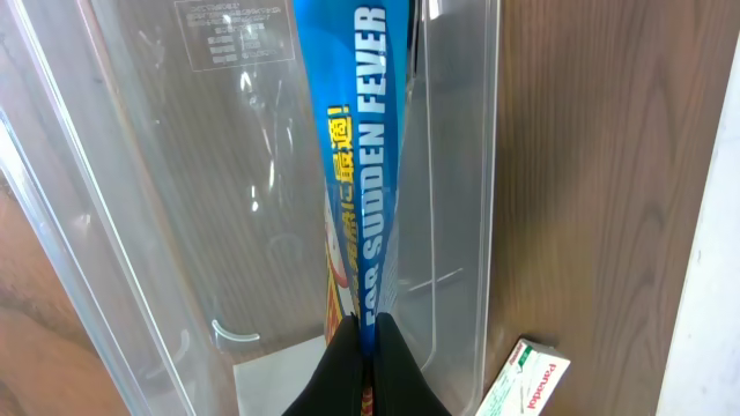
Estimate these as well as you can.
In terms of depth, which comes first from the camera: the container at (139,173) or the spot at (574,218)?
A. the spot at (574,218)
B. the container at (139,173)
B
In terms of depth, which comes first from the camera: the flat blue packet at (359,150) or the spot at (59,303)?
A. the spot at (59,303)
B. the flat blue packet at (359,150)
B
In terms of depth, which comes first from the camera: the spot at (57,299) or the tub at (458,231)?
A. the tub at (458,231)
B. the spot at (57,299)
B
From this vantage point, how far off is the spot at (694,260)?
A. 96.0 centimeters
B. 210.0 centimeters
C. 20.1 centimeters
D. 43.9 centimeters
D
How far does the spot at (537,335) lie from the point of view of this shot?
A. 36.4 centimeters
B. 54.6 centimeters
A
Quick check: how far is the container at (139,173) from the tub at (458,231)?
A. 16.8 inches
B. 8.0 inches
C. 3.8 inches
B
